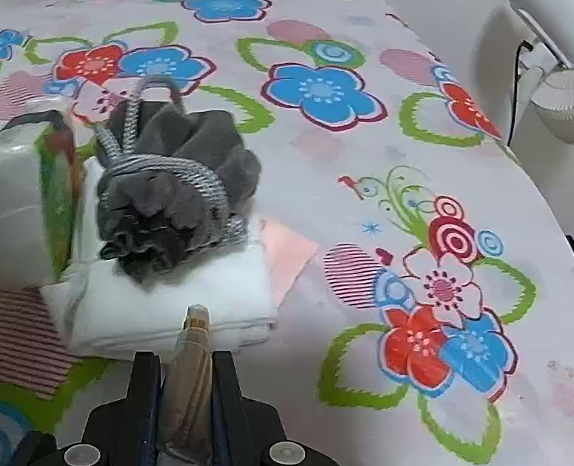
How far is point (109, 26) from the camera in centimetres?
34.8

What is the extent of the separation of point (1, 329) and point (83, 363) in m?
0.04

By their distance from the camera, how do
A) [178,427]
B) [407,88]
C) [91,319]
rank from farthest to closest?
[407,88], [91,319], [178,427]

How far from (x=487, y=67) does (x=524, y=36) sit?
0.328 ft

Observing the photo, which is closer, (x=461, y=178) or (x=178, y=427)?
(x=178, y=427)

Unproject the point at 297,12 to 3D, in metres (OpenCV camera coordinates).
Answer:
(0.019, -0.206, 0.396)

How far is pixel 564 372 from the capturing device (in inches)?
6.74

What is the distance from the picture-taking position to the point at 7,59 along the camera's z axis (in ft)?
0.99

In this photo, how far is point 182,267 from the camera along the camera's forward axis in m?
0.15

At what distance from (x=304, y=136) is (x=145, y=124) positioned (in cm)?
12.5

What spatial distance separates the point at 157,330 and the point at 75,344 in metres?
0.03

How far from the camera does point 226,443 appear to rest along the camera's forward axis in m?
0.08

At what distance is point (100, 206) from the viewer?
0.13m

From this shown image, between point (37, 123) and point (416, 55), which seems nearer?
point (37, 123)

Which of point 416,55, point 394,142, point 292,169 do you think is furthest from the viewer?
point 416,55

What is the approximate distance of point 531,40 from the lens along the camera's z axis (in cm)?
57.4

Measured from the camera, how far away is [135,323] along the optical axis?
0.14 m

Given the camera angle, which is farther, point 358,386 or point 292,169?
point 292,169

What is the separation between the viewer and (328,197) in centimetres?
22.2

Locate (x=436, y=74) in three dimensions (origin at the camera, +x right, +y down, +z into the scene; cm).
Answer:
(12.6, -12.6, 34.2)

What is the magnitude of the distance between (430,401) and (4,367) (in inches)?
6.31

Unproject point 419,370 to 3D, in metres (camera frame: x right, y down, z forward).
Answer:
(0.053, 0.051, 0.165)

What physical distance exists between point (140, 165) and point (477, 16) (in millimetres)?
759
